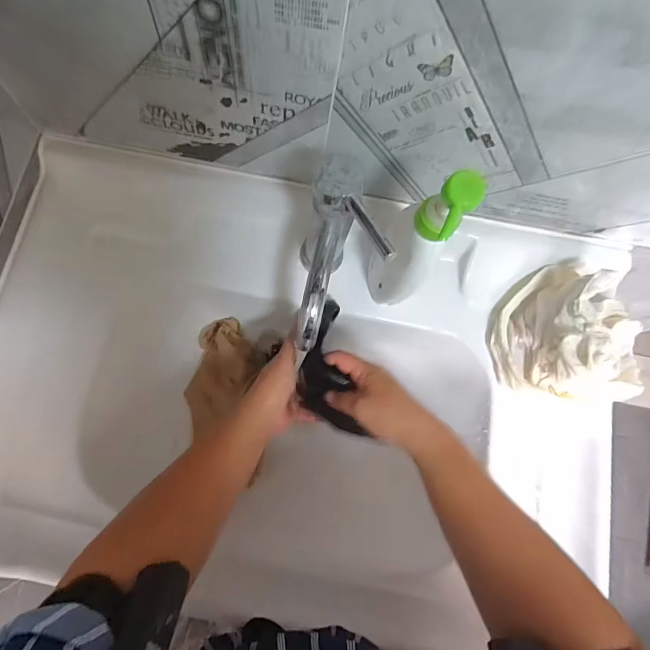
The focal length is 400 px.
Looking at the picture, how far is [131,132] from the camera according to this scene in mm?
439

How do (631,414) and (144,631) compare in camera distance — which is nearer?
(144,631)

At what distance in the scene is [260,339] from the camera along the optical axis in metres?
0.575

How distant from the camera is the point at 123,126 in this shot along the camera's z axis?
0.433m

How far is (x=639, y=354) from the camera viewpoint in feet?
4.916

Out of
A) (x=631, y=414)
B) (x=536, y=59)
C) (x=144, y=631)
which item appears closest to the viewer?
(x=144, y=631)

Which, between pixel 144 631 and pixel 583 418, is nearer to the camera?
pixel 144 631

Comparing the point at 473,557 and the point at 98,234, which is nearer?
the point at 473,557

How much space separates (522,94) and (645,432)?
1508 millimetres

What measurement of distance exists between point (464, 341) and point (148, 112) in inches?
17.77

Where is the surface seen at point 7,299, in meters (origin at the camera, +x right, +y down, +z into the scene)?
(-0.370, -0.029, 0.428)

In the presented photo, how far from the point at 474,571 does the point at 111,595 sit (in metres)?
0.278

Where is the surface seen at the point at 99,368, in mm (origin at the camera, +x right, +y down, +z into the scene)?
(-274, 53, 455)

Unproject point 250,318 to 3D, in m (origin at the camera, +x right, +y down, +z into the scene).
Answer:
(-0.109, -0.010, 0.566)

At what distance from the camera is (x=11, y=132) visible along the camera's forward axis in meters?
0.406

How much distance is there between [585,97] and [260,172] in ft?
1.003

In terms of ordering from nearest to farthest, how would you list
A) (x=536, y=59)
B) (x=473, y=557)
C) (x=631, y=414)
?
(x=536, y=59) → (x=473, y=557) → (x=631, y=414)

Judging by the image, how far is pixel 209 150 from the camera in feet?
1.445

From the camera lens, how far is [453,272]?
526mm

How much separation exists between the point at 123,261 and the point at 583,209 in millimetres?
525

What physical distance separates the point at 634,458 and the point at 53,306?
1.723m

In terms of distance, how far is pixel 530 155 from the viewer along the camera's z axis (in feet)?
1.265

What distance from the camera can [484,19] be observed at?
274 mm
